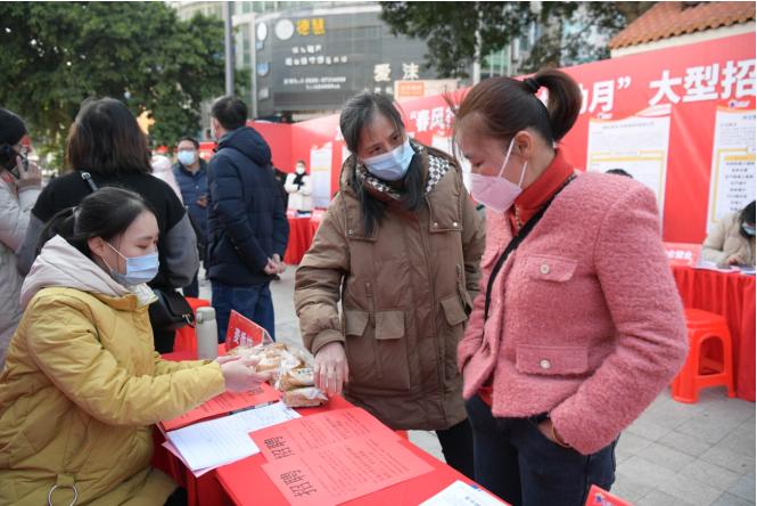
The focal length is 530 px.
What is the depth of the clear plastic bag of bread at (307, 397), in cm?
147.2
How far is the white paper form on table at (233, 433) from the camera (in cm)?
131.2
